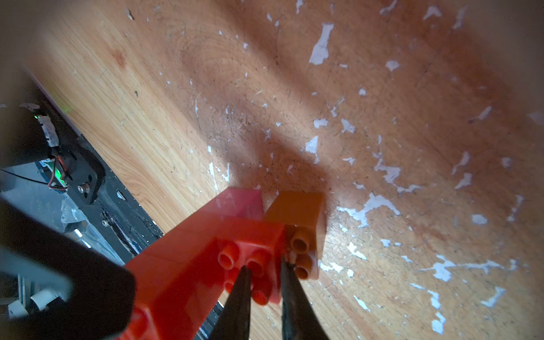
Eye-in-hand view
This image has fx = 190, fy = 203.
Input: TCP to the pink brick at <242, 203>, side/vertical/depth components? A rough figure will do. Spell it out.
Output: Two centimetres left / one centimetre up / five centimetres forward.
Input: TCP to the top red brick at <206, 250>, side/vertical/depth components? A rough figure will do. Spell it out.
Output: Three centimetres left / one centimetre up / one centimetre forward.
